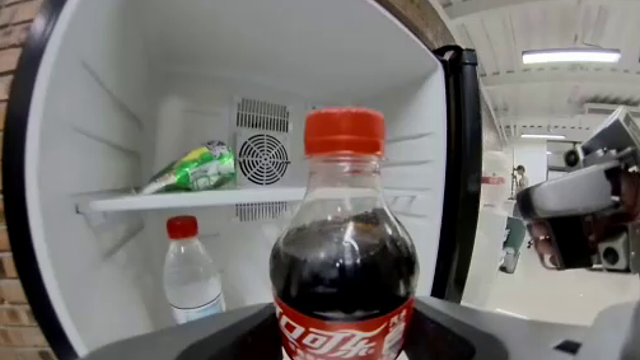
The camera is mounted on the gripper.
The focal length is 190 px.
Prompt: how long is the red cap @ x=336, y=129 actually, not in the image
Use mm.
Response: Around 35 mm, longest side.

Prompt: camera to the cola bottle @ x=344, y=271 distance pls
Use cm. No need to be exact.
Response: The camera is 7 cm from the cola bottle @ x=344, y=271.

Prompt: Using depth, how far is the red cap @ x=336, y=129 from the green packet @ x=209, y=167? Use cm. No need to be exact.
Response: That's roughly 14 cm.

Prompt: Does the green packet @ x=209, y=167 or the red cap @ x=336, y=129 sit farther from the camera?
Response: The green packet.

